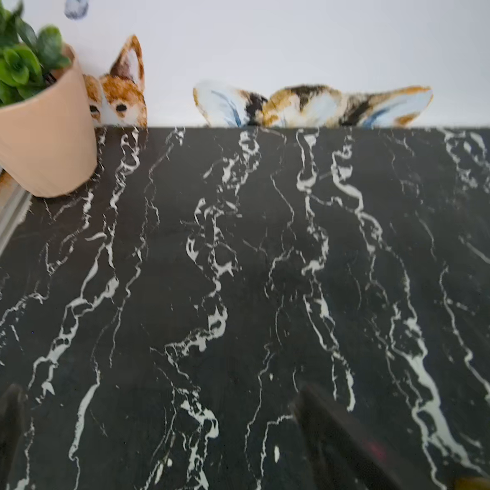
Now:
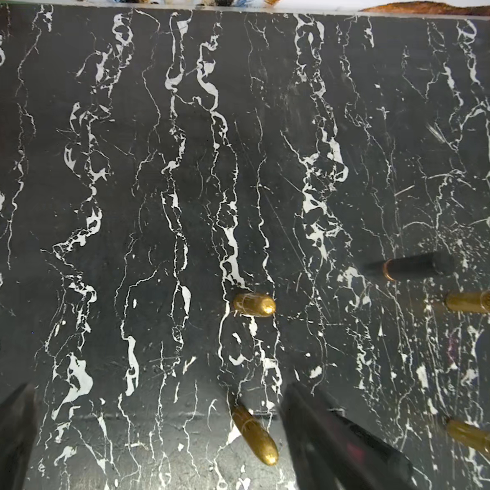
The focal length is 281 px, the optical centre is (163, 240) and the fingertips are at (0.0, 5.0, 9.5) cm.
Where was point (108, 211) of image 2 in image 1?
[235, 312]
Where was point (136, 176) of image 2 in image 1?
[270, 274]
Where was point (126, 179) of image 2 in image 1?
[258, 277]
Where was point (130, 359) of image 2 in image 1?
out of view
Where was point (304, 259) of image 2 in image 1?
out of view
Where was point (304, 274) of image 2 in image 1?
out of view
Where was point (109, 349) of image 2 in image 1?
out of view
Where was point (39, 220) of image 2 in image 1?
[153, 312]
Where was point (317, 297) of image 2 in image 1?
out of view
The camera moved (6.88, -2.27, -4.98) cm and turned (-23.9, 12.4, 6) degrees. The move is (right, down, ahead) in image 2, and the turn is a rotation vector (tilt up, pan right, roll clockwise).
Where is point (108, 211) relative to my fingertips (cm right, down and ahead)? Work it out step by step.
Match in image 1: (235, 312)
Lens distortion: small
Without the rotation = (235, 312) rotated by (23.9, -12.4, -6) degrees = (172, 188)
Parallax in x = 172 - 108 = 64 px
Pixels from centre = 172 - 163 = 9 px
Depth = (focal length * move right - pixels from centre * move ahead) / parallax = (281 * 6.88 - 9 * (-4.98)) / 64 = (1933.28 - (-44.82)) / 64 = 1978.1 / 64 = 30.9 cm
Right of the camera ≈ -6.1 cm
Down from the camera ≈ -3.0 cm
Offset = (right, down, depth) - fingertips = (-6.1, -3.0, 30.9) - (0.0, 5.0, 9.5) = (-6.1, -8.0, 21.4) cm
If I closed now, would that point be between the fingertips? no
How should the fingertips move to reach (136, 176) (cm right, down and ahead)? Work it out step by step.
Match in image 1: (270, 274)
Lens distortion: small
Without the rotation = (270, 274) rotated by (23.9, -12.4, -6) degrees = (204, 147)
Parallax in x = 204 - 136 = 68 px
Pixels from centre = 204 - 163 = 41 px
Depth = (focal length * move right - pixels from centre * move ahead) / parallax = (281 * 6.88 - 41 * (-4.98)) / 68 = (1933.28 - (-204.18)) / 68 = 2137.46 / 68 = 31.4 cm
Right of the camera ≈ -3.0 cm
Down from the camera ≈ -6.7 cm
Offset = (right, down, depth) - fingertips = (-3.0, -6.7, 31.4) - (0.0, 5.0, 9.5) = (-3.0, -11.7, 21.9) cm
If I closed now, would that point be between the fingertips? no
